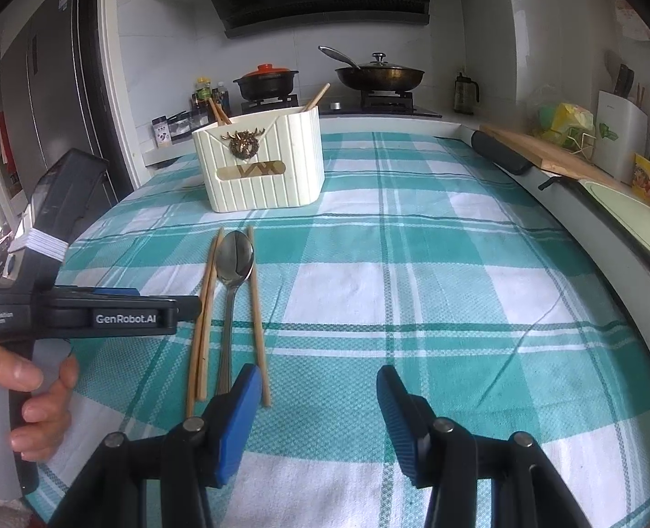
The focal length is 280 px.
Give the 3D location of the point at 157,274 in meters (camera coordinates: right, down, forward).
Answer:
(-0.187, 0.007, 0.276)

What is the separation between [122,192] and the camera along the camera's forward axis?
81.8 centimetres

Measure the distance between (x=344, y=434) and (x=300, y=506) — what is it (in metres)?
0.048

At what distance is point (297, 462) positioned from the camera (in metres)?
0.121

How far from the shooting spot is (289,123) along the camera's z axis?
0.987 feet

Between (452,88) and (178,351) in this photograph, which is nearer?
(178,351)

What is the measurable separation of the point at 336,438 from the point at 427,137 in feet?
2.521

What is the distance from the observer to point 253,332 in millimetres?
200

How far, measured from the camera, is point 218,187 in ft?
1.177

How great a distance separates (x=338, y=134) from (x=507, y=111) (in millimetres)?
609

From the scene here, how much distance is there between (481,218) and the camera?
12.54 inches

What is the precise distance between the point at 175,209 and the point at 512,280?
0.485m

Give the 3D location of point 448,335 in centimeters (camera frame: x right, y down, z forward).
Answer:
(8.8, 4.9, 18.3)

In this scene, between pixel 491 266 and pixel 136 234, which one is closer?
pixel 491 266

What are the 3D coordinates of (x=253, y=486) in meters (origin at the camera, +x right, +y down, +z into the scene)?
(-0.037, 0.114, 0.108)

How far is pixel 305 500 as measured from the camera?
0.336 feet

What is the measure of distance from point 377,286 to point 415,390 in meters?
0.099

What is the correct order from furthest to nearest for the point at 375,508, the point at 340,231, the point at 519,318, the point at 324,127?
the point at 324,127, the point at 340,231, the point at 519,318, the point at 375,508

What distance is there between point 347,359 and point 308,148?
26.3 centimetres

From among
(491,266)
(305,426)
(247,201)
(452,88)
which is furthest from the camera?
(452,88)

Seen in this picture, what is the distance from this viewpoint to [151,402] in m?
0.149

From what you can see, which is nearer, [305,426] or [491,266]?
[305,426]

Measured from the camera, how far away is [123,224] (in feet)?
1.373
